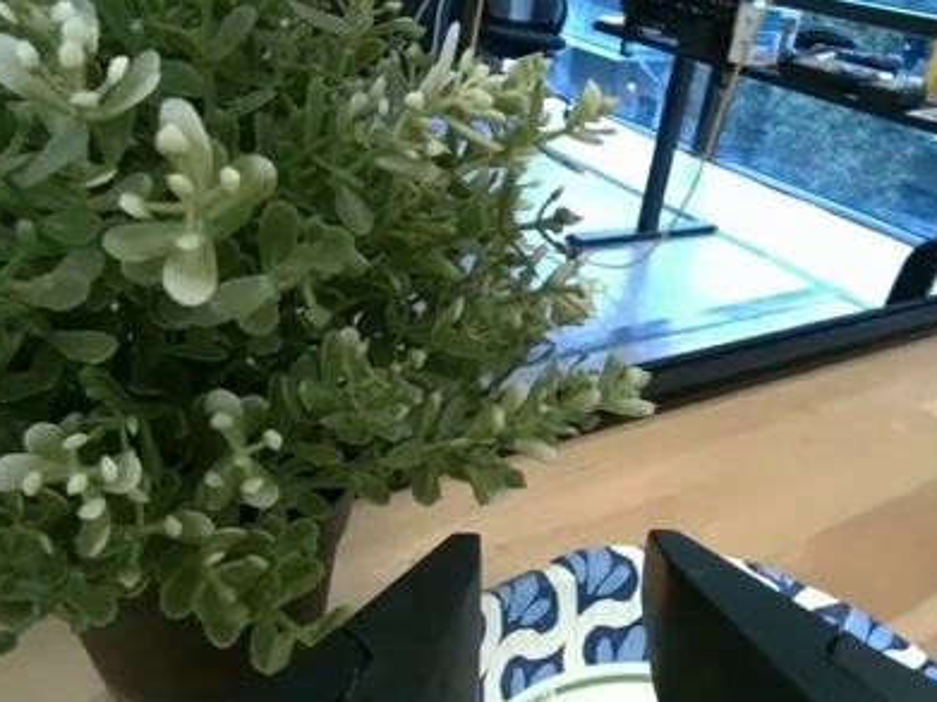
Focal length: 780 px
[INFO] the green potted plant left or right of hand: Left.
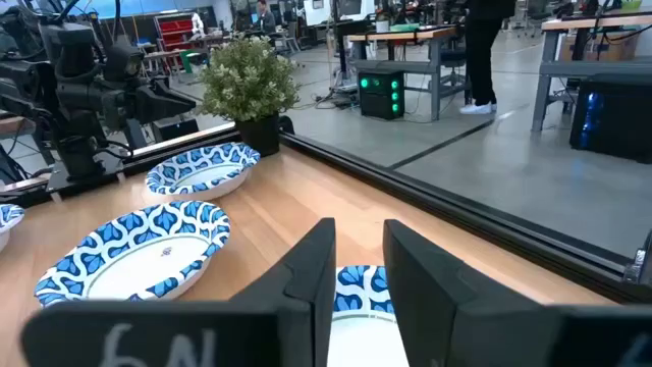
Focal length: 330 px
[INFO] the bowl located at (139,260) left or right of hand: Left.
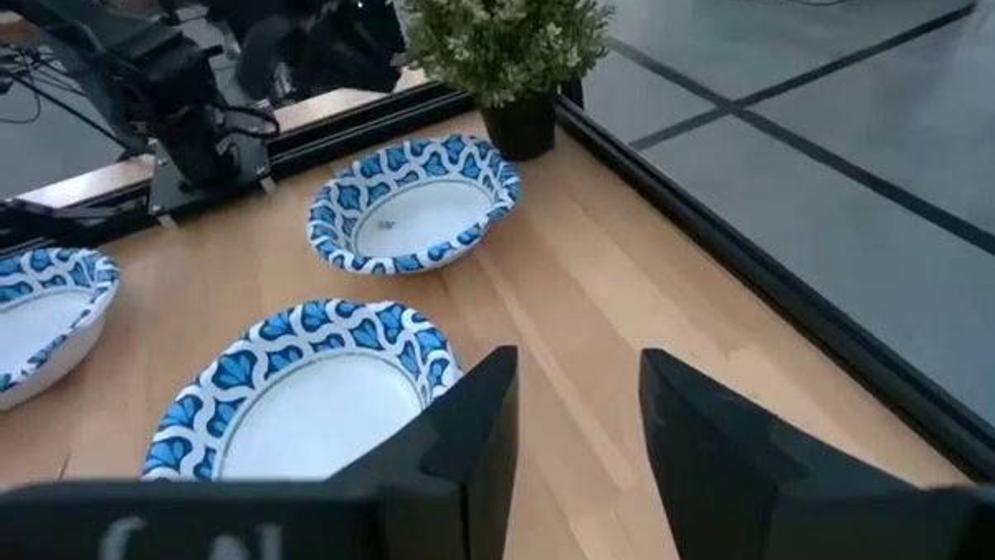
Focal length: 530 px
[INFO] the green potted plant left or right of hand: Left.
